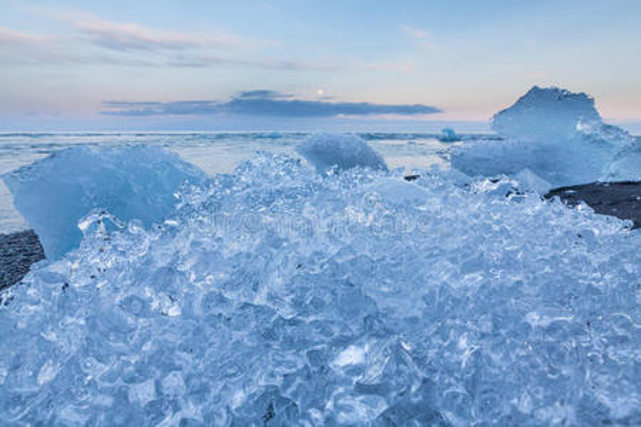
Q: Find the distance between the ice chunk near column 546, row 116 and the camera. Give it in feet.
A: Seen from the camera, the ice chunk near column 546, row 116 lies at a depth of 13.2 ft.
